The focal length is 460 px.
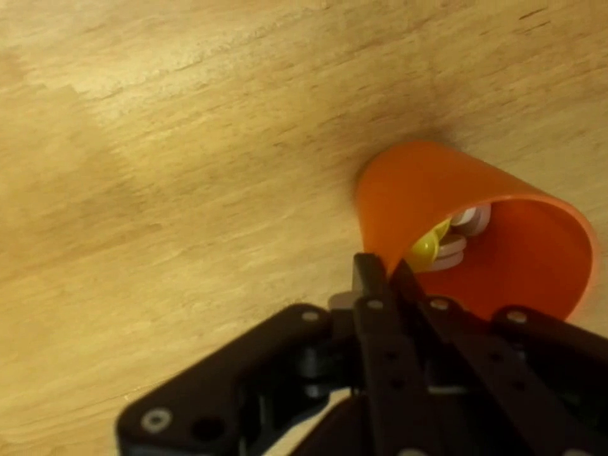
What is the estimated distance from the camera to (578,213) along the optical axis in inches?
5.92

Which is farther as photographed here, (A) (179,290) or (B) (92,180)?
(A) (179,290)

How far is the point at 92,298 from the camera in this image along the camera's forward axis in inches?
9.65

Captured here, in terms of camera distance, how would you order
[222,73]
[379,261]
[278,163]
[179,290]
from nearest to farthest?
[379,261] → [222,73] → [278,163] → [179,290]

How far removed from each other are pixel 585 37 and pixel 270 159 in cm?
15.4

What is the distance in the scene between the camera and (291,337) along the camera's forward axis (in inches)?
4.37

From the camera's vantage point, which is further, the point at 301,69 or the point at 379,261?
the point at 301,69

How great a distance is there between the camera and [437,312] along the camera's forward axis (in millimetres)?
125

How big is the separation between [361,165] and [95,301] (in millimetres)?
157

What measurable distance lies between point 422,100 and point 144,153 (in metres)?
0.132

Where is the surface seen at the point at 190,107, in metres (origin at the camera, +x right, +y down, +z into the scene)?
(-0.051, -0.054, 0.209)

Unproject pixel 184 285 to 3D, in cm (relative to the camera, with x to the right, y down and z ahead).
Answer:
(-6.4, 3.1, 24.8)

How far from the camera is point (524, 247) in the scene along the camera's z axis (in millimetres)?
193

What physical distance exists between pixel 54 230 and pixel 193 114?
91 millimetres

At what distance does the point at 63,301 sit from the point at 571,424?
239 millimetres

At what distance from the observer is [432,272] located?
21.6cm

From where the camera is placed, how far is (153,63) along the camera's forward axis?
0.654 ft

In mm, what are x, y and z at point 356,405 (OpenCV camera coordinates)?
(10, 35, 91)

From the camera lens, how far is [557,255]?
0.177m

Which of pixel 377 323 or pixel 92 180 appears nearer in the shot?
pixel 377 323

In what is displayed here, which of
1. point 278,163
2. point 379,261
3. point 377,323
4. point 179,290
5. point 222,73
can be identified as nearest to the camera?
point 377,323

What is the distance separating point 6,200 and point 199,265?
0.313 feet

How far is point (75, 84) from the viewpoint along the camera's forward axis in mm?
199
